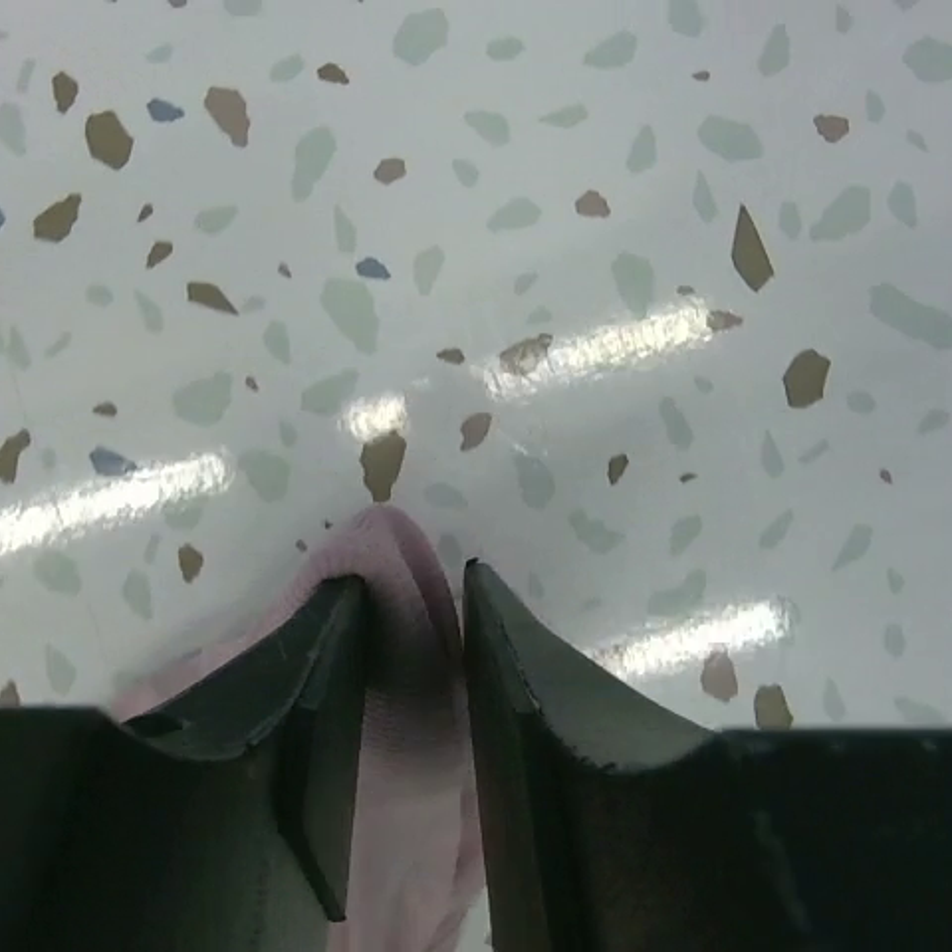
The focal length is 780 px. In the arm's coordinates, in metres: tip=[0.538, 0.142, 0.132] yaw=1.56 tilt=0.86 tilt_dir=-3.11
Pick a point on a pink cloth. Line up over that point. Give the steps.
Pink cloth: pixel (415, 837)
Where the gripper would land: (436, 535)
Error right in the image ≈ -0.006 m
Error up in the image ≈ -0.092 m
Image right, in the arm's axes = (cos(yaw), sin(yaw)) = (cos(1.56), sin(1.56)) = (0.011, 1.000)
Image up, in the arm's axes = (-sin(yaw), cos(yaw)) = (-1.000, 0.011)
Move = error right × image right + error up × image up = -0.006 × (0.011, 1.000) + (-0.092) × (-1.000, 0.011) = (0.092, -0.007) m
Goal = tip + move = (0.538, 0.142) + (0.092, -0.007) = (0.630, 0.135) m
Length of the move = √(0.092² + (-0.007)²) = 0.092 m
Already lined up (within 0.02 m)? 0.092 ≥ 0.02, so no
